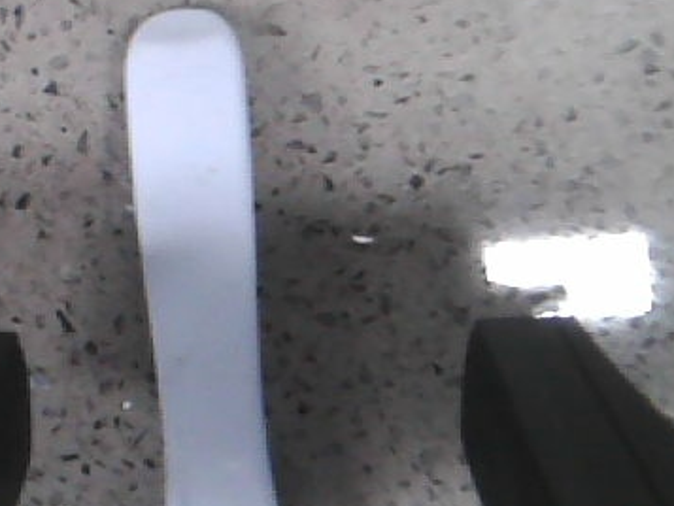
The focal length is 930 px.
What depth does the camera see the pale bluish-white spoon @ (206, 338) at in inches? The pale bluish-white spoon @ (206, 338) sits about 5.1 in away.
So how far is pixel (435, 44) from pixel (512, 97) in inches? ~0.6 in
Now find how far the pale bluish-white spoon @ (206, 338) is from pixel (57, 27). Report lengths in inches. The distance is about 2.1 in.
